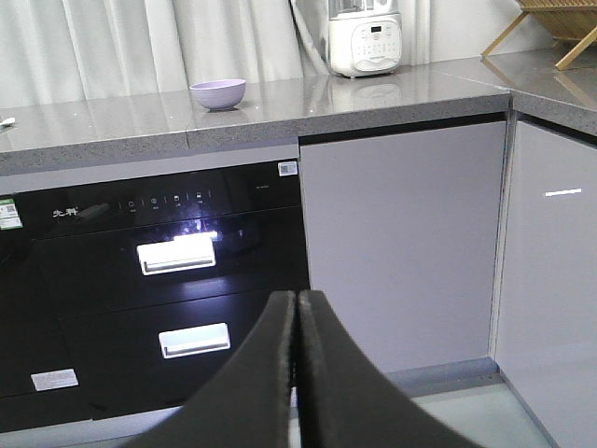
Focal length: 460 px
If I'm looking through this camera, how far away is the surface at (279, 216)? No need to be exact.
approximately 105 cm

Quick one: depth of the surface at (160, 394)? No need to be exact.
approximately 121 cm

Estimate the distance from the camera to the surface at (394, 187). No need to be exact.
approximately 105 cm

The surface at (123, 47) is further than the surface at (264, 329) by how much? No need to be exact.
approximately 136 cm

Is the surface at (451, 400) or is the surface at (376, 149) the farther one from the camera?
the surface at (451, 400)

